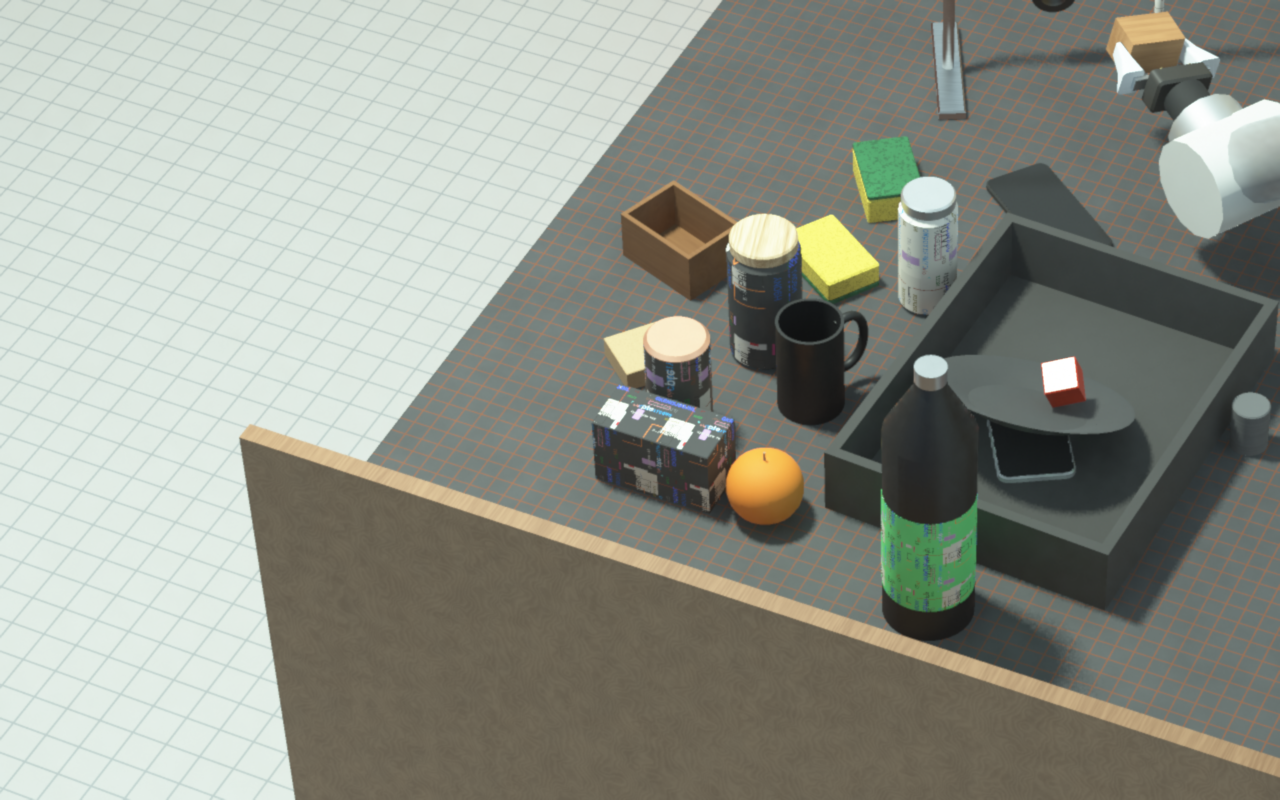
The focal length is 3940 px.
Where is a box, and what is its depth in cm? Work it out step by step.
Location: (663, 448)
Edges: (592, 425), (729, 468)
Apparent size = sqrt((729 - 592)^2 + (468 - 425)^2) = 144 px
Physical size: about 14.0 cm
Distance from the camera = focal length * physical size / apparent size = 3940 * 14.0 / 144 = 383.1 cm
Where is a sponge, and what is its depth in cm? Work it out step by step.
Location: (883, 175)
Edges: (857, 183), (919, 175)
Apparent size = sqrt((919 - 857)^2 + (183 - 175)^2) = 63 px
Physical size: about 6.7 cm
Distance from the camera = focal length * physical size / apparent size = 3940 * 6.7 / 63 = 419.0 cm
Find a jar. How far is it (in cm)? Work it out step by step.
Location: (927, 243)
Edges: (899, 245), (957, 246)
Apparent size = sqrt((957 - 899)^2 + (246 - 245)^2) = 58 px
Physical size: about 5.9 cm
Distance from the camera = focal length * physical size / apparent size = 3940 * 5.9 / 58 = 400.8 cm
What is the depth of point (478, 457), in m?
3.919
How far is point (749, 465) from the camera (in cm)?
379.6
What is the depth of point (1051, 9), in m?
4.270
